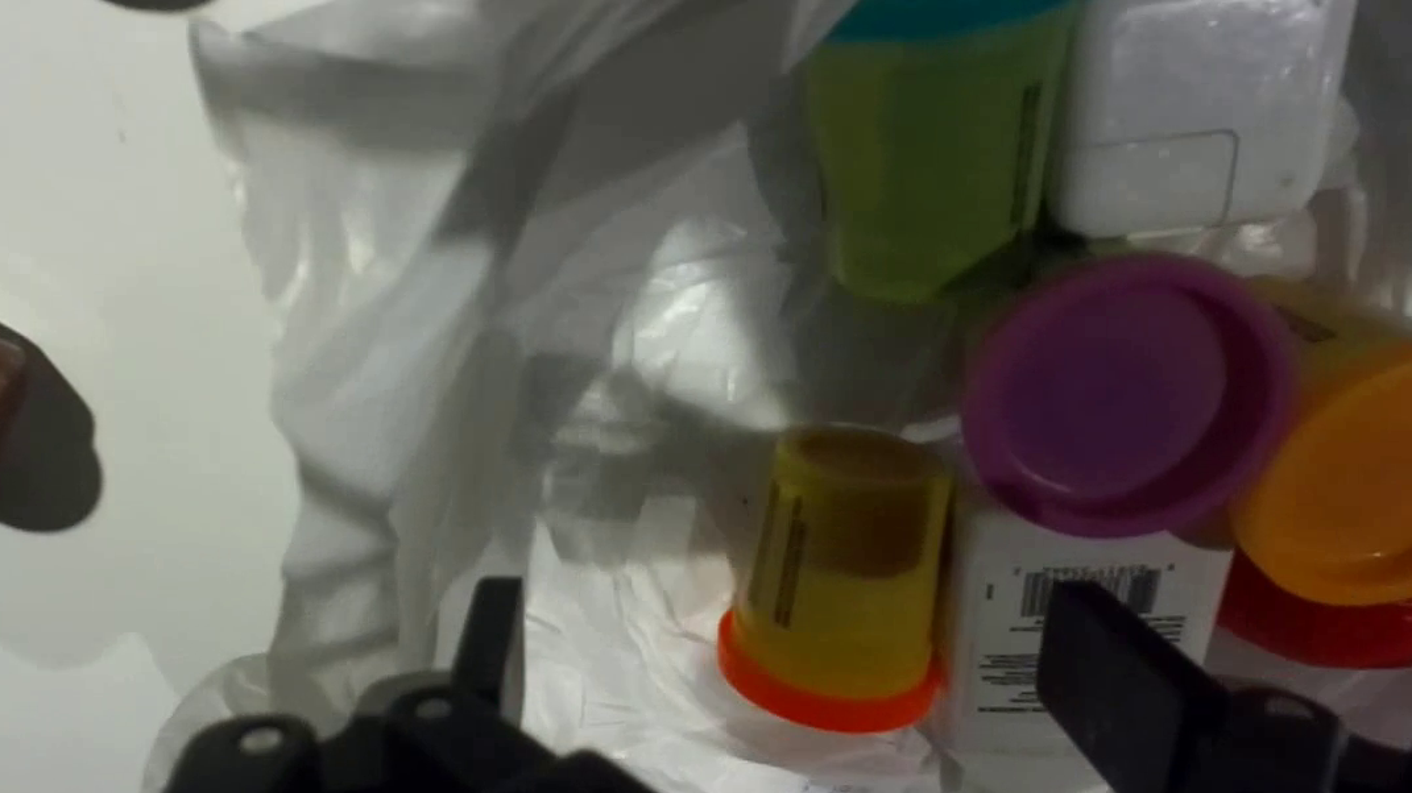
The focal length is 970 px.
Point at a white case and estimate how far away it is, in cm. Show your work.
Pixel: (1199, 119)
Endpoints: (1064, 119), (1334, 119)
Span in pixels = 1334 - 1064 = 270 px
Physical span ≈ 4.4 cm
Depth = focal length · physical span / span in pixels = 970 · 4.4 / 270 = 15.8 cm
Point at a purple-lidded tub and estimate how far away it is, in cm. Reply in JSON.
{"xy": [1129, 397], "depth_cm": 16.3}
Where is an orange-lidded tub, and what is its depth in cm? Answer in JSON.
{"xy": [1357, 476], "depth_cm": 16.5}
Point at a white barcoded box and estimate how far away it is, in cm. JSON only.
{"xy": [997, 634], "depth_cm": 21.1}
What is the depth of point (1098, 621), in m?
0.141
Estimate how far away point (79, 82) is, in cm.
20.3
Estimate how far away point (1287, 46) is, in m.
0.157
